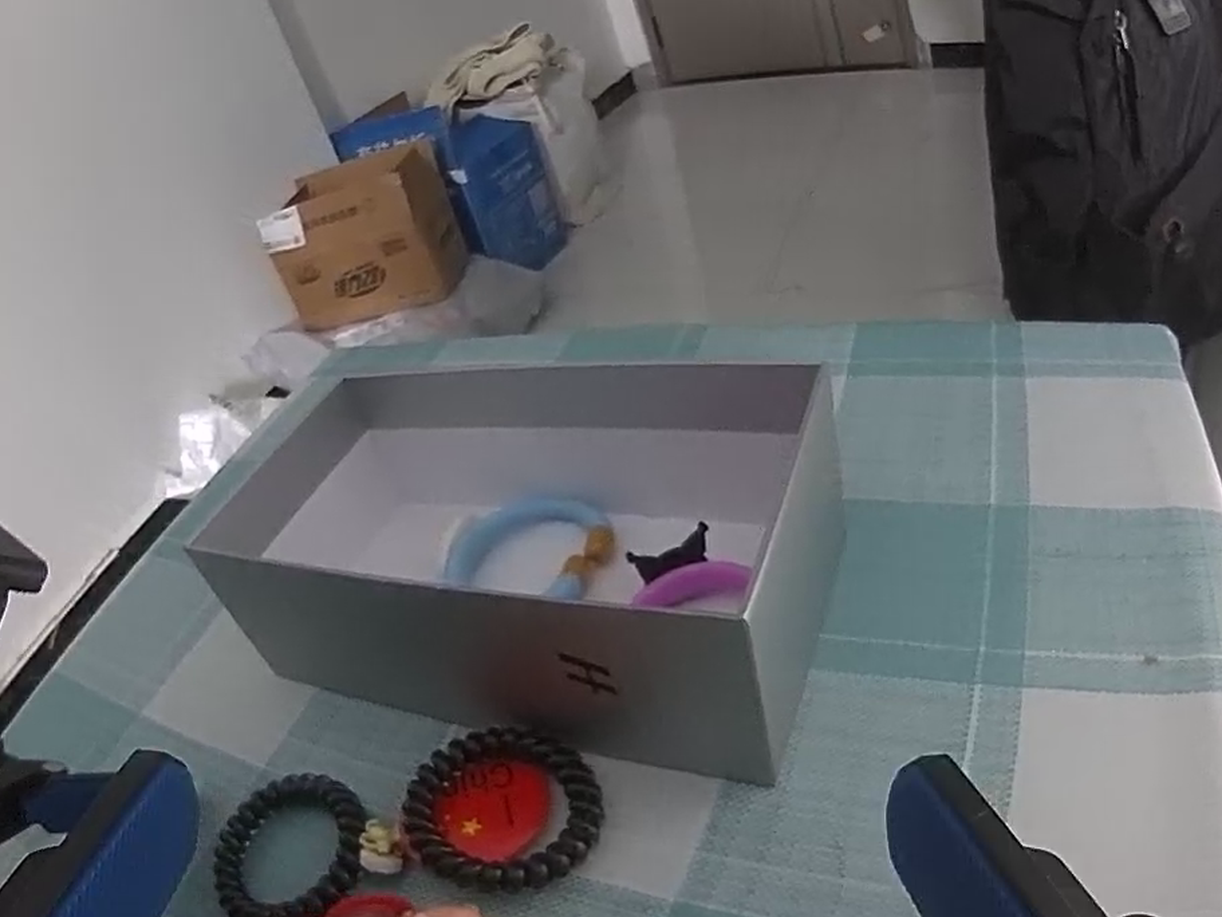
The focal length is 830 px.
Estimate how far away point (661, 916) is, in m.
0.176
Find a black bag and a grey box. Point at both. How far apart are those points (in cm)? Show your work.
Black bag: at (1110, 110), depth ≈ 33.1 cm
Grey box: at (580, 661), depth ≈ 18.8 cm
Offset in the image plane ≈ 39.0 cm
Depth offset = 33.1 - 18.8 = 14.3 cm
Distance = √(offset in the image plane² + depth offset²) = √(39.0² + 14.3²) = 41.5 cm
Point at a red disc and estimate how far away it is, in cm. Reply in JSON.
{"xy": [492, 813], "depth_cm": 20.6}
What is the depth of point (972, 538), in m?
0.232
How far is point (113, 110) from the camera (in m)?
0.982
